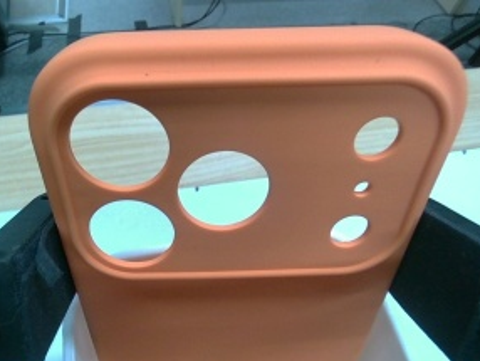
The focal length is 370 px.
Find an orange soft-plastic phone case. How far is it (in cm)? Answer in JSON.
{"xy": [230, 321], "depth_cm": 9.0}
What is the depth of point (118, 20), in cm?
148.4
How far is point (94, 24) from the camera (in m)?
1.468
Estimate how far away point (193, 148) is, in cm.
6.7
